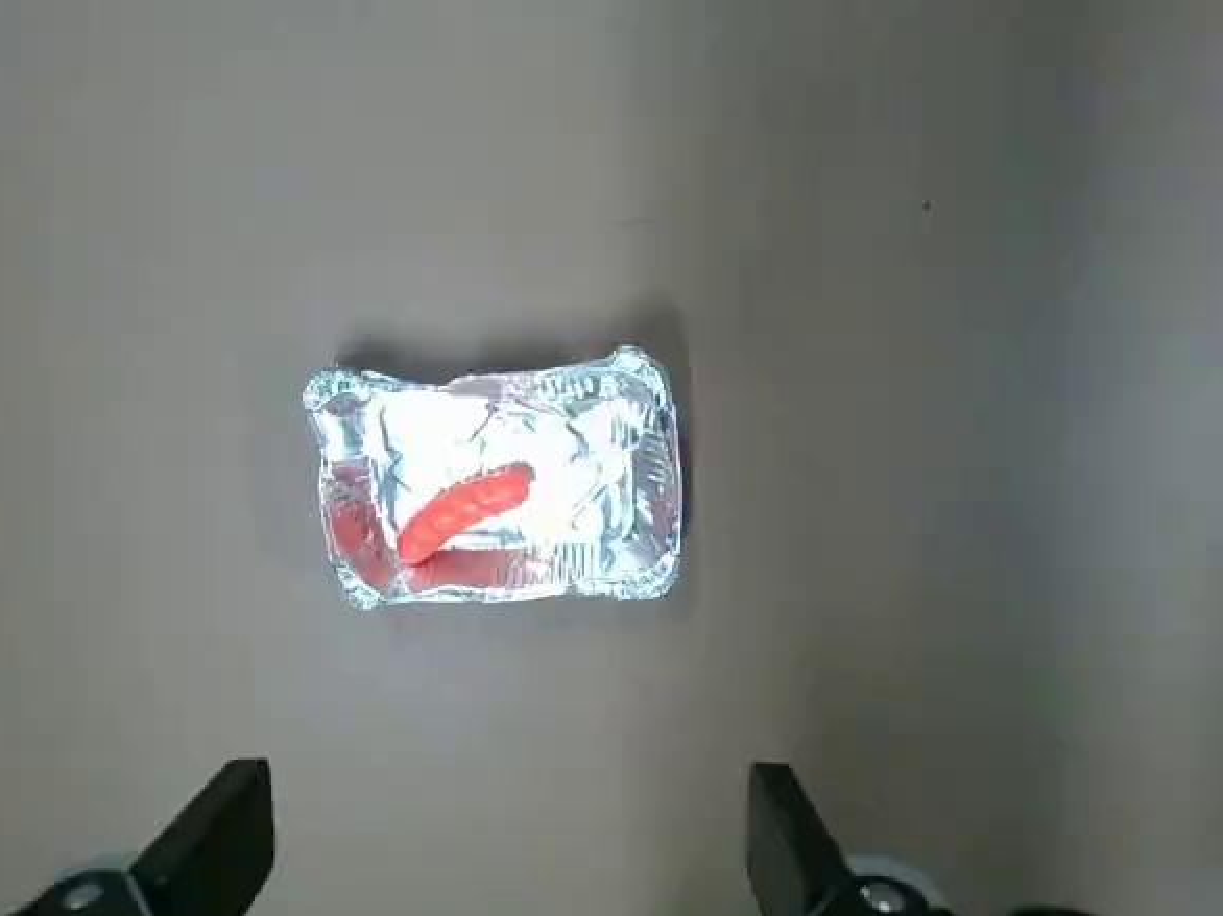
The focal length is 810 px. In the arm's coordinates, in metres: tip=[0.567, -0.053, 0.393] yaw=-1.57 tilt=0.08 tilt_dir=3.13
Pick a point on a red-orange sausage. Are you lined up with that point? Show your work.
Red-orange sausage: at (468, 501)
Spot straight below the gripper: (556, 469)
Gap right in the image: about -0.057 m
Gap up in the image: about -0.020 m
Image right, in the arm's axes = (cos(yaw), sin(yaw)) = (cos(-1.57), sin(-1.57)) = (0.001, -1.000)
Image up, in the arm's axes = (-sin(yaw), cos(yaw)) = (1.000, 0.001)
Move = gap right * image right + gap up * image up = -0.057 * (0.001, -1.000) + (-0.020) * (1.000, 0.001) = (-0.020, 0.057) m
Target = tip + move = (0.567, -0.053) + (-0.020, 0.057) = (0.547, 0.004) m
Length of the move = sqrt((-0.020)^2 + 0.057^2) = 0.060 m
Lined up (within 0.02 m)? 0.060 >= 0.02, so no
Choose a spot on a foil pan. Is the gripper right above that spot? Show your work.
Foil pan: at (593, 531)
Spot straight below the gripper: (556, 469)
Gap right in the image: about 0.025 m
Gap up in the image: about -0.041 m
Image right, in the arm's axes = (cos(yaw), sin(yaw)) = (cos(-1.57), sin(-1.57)) = (0.001, -1.000)
Image up, in the arm's axes = (-sin(yaw), cos(yaw)) = (1.000, 0.001)
Move = gap right * image right + gap up * image up = 0.025 * (0.001, -1.000) + (-0.041) * (1.000, 0.001) = (-0.041, -0.025) m
Target = tip + move = (0.567, -0.053) + (-0.041, -0.025) = (0.526, -0.078) m
Length of the move = sqrt((-0.041)^2 + (-0.025)^2) = 0.048 m
Lined up (within 0.02 m)? 0.048 >= 0.02, so no
